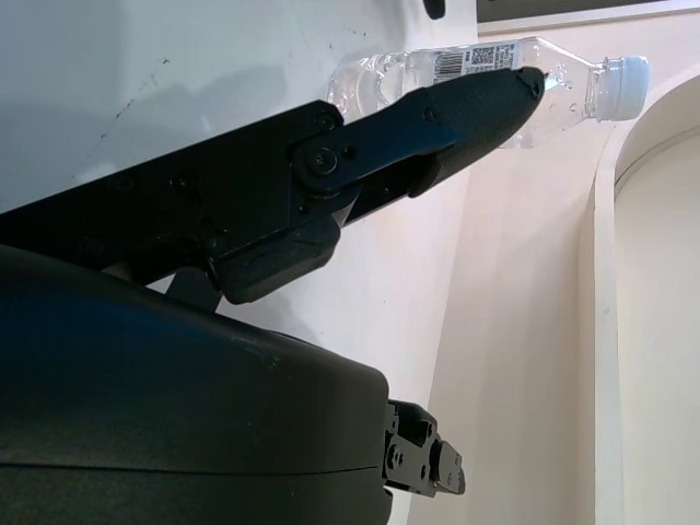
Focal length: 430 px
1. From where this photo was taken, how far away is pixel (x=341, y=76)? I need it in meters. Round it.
0.26 m
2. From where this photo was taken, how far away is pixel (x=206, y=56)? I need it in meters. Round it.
0.16 m
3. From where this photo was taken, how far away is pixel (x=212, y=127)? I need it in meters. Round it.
0.17 m
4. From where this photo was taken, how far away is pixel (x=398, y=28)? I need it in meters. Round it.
0.35 m
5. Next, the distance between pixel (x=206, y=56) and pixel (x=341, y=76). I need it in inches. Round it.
5 in
